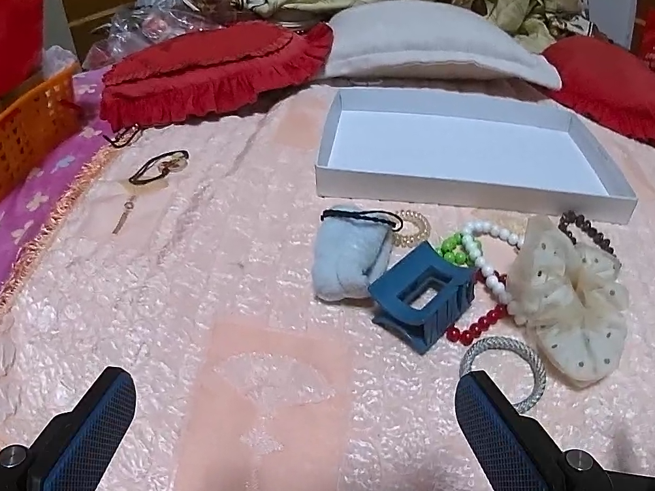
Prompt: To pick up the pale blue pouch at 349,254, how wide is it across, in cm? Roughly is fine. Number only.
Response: 6

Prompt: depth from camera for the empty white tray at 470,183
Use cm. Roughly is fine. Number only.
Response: 32

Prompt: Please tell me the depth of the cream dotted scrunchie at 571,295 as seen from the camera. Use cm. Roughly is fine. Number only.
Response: 22

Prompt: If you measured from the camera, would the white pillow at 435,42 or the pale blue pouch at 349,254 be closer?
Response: pale blue pouch

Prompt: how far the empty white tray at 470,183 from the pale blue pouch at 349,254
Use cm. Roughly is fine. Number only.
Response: 15

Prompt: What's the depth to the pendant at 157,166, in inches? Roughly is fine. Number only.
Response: 18

